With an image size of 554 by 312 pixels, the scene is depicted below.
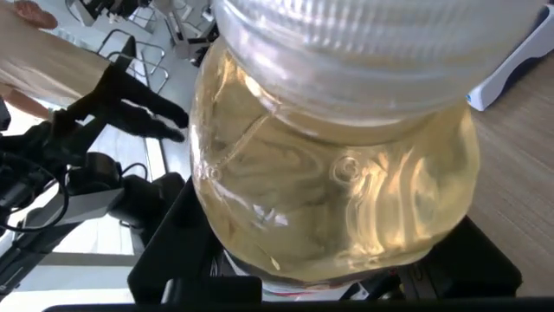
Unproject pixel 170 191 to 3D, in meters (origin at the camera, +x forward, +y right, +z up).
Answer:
(0.617, -0.231, -0.080)

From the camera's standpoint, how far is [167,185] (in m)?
0.63

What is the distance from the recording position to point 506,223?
320 mm

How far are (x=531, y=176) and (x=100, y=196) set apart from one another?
62.4cm

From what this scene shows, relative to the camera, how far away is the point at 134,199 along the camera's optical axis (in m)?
0.55

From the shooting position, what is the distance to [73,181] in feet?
1.54

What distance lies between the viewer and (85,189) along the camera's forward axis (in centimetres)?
47.7

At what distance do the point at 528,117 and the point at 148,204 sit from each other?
2.042ft

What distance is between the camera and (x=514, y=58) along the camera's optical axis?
12.16 inches

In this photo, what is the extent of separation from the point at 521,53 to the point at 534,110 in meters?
0.08

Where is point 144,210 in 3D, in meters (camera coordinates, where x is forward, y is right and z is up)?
(0.559, -0.262, -0.109)

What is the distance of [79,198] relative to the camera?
470 millimetres

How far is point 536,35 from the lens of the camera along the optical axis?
302mm

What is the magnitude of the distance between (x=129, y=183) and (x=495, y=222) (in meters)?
0.58

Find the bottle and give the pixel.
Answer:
[338, 165]
